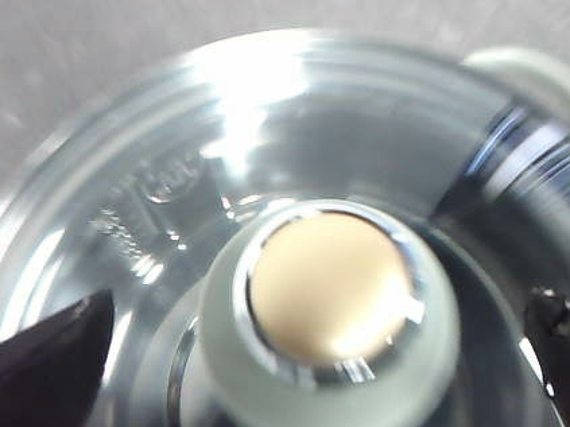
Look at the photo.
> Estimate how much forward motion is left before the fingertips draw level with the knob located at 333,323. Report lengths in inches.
About 0.4 inches along the axis.
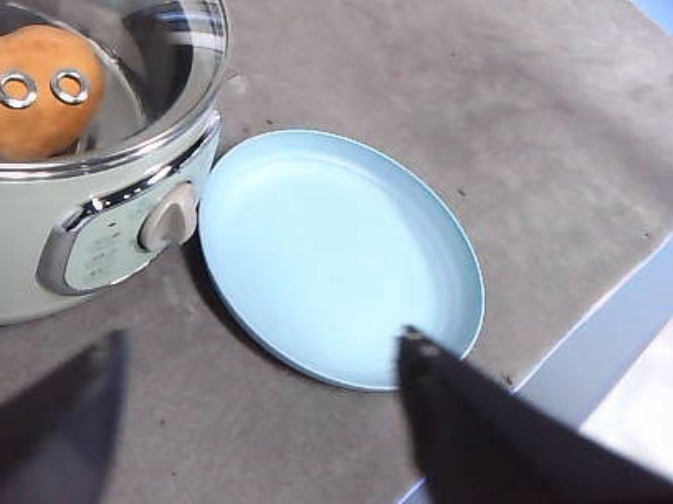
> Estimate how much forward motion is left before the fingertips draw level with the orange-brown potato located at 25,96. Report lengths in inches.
About 9.4 inches along the axis.
